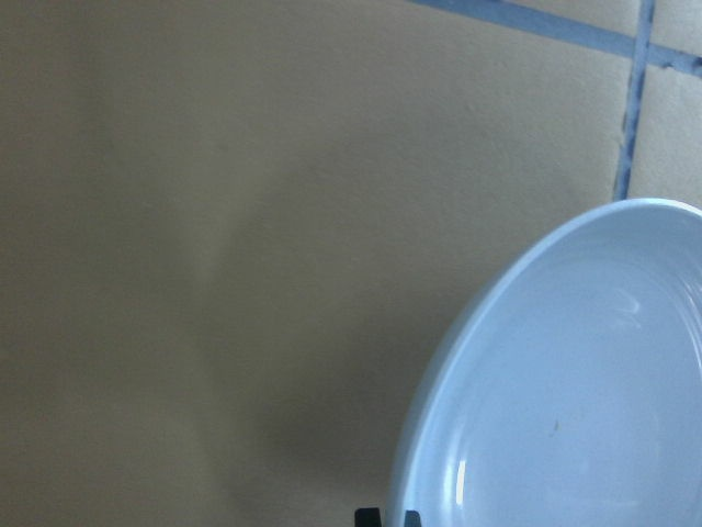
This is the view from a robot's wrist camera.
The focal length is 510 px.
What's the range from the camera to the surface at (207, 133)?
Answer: ~17.0 centimetres
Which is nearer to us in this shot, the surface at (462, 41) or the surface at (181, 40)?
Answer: the surface at (181, 40)
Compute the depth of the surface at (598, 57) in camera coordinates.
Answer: ~23.8 centimetres
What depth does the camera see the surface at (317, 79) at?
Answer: ~18.3 centimetres
